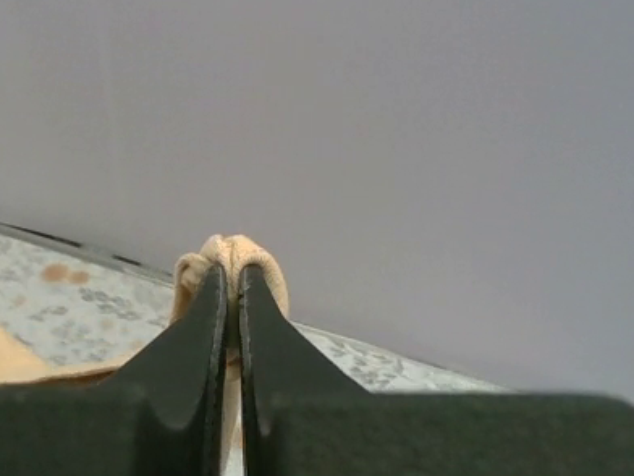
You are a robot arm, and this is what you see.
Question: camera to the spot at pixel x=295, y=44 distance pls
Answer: 654 millimeters

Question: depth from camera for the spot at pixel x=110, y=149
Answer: 826 millimeters

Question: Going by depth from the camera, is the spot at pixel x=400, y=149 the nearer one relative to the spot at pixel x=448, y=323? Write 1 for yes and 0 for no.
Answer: 1

